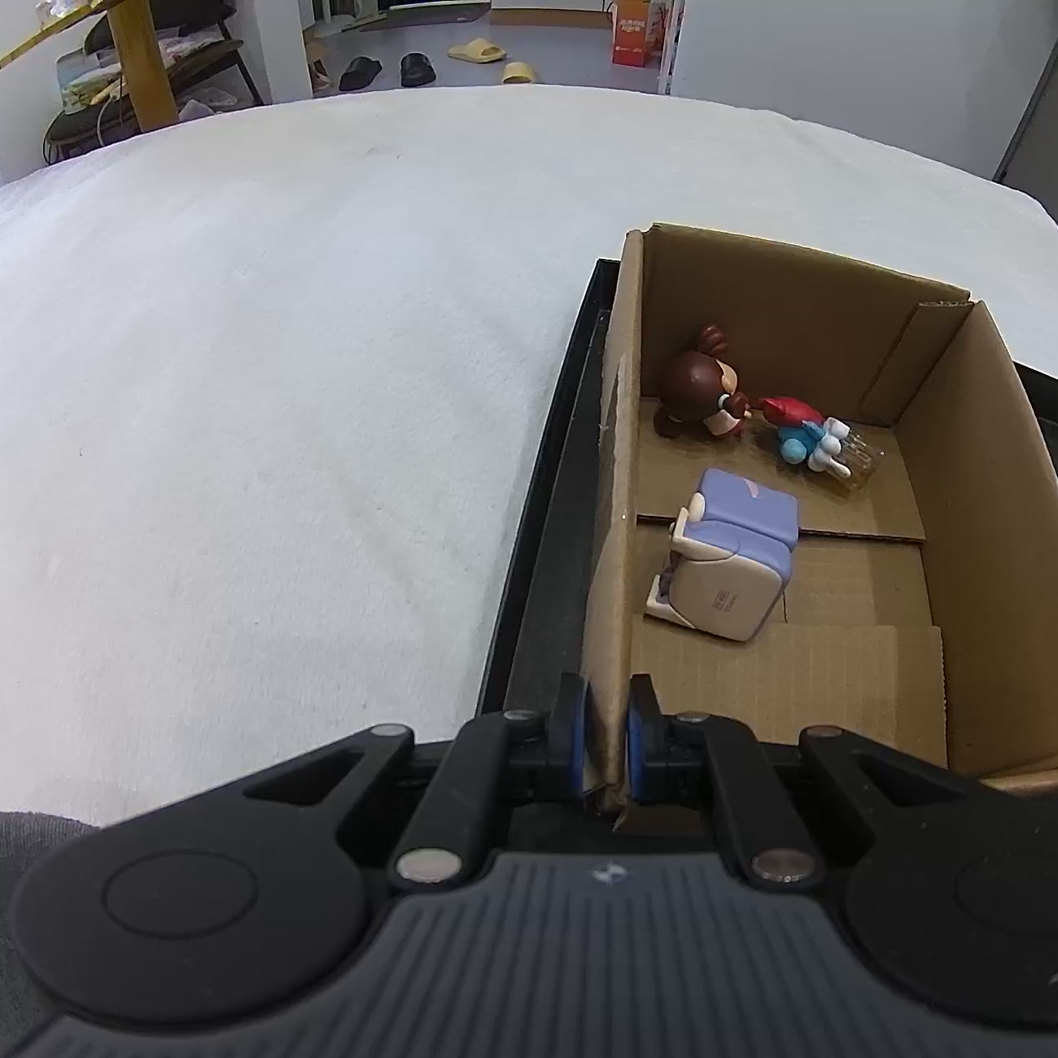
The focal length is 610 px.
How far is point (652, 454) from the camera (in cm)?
25.3
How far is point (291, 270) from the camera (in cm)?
33.0
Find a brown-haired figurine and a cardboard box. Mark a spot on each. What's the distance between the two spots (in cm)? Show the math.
Brown-haired figurine: at (697, 387), depth ≈ 23.1 cm
Cardboard box: at (932, 626), depth ≈ 22.9 cm
Offset in the image plane ≈ 14.0 cm
Depth offset = 23.1 - 22.9 = 0.2 cm
Straight-line distance = √(offset in the image plane² + depth offset²) = √(14.0² + 0.2²) = 14.0 cm
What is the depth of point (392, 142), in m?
0.418
